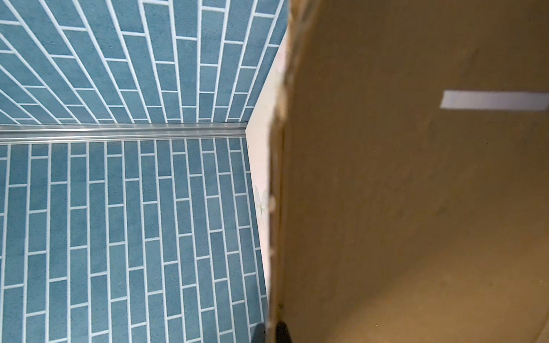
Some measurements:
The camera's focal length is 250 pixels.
How much extra distance from the camera does the spot at pixel column 123, row 145 have compared with the spot at pixel column 16, row 49 in centimeters? Round it. Number only.
27

What's the difference between how far the spot at pixel column 153, row 297 is and how far the spot at pixel column 139, row 26 is from the camera in centimeters? Round it. Number only.
19

the depth at the spot at pixel column 67, row 303 in centimeters? Round it. Number only.
54

How far is the spot at pixel column 145, row 275 from me, looking through this camera in centimeters? Round it. Number only.
60

quick q: the spot at pixel column 251, row 177 under 30 centimeters from the cam? (Y/N)
N

